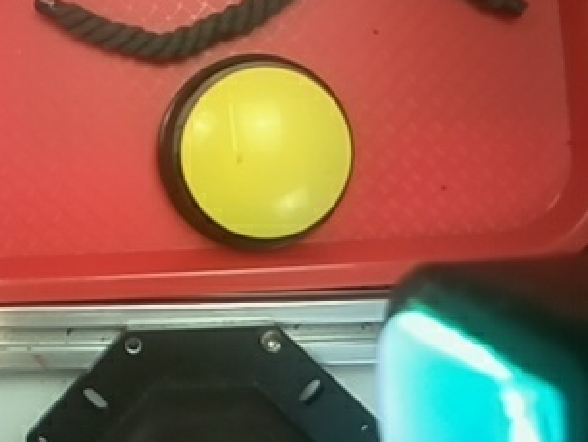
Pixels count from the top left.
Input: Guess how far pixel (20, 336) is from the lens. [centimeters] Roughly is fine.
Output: Depth: 28 centimeters.
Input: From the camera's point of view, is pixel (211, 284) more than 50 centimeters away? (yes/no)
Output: No.
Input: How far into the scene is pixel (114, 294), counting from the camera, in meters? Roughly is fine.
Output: The camera is 0.28 meters from pixel (114, 294).
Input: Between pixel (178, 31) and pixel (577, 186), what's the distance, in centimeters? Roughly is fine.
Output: About 20 centimeters apart.
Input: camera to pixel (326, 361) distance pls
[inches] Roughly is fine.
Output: It's 12 inches away.
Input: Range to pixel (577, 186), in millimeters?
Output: About 334 millimeters.
